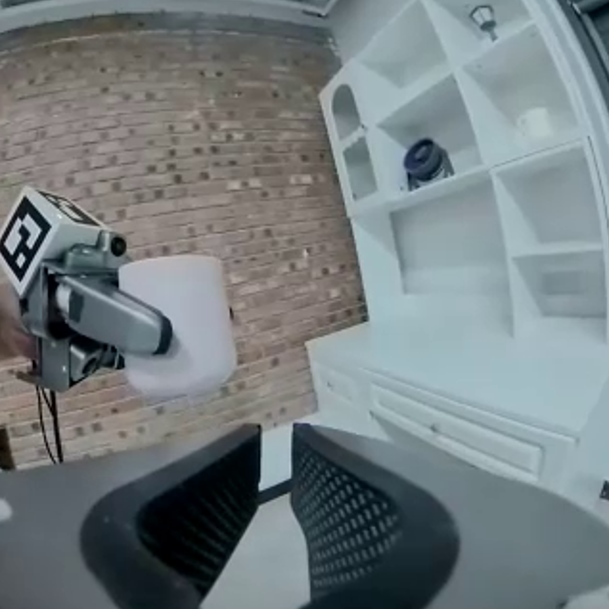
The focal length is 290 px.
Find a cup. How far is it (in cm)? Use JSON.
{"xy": [182, 328], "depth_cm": 16.4}
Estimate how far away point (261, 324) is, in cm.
129.4
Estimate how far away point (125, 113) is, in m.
1.071
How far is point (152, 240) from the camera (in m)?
1.122
